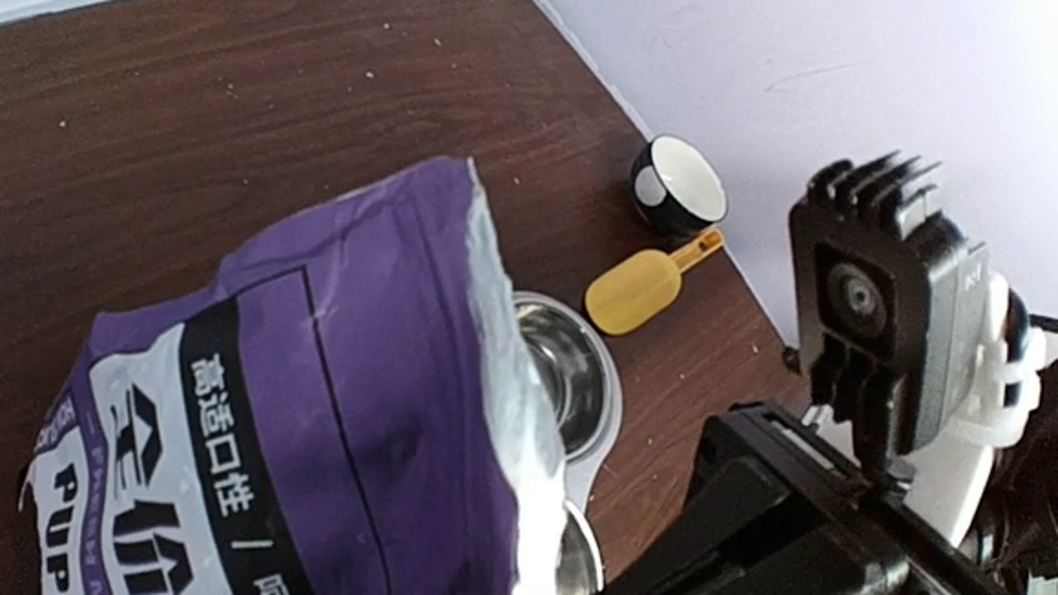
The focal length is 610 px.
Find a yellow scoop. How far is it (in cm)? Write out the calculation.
Position in the image: (630, 292)
Endpoints: (641, 252), (672, 302)
Span in pixels = √((672 - 641)² + (302 - 252)²) = 59 px
True span ≈ 5.6 cm
Depth = focal length · true span / span in pixels = 610 · 5.6 / 59 = 57.9 cm
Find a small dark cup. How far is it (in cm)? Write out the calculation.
Position in the image: (679, 192)
Endpoints: (647, 147), (703, 230)
Span in pixels = √((703 - 647)² + (230 - 147)²) = 100 px
True span ≈ 10.5 cm
Depth = focal length · true span / span in pixels = 610 · 10.5 / 100 = 64.0 cm
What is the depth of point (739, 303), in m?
0.682
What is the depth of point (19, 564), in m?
0.253
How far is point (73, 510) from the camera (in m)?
0.160
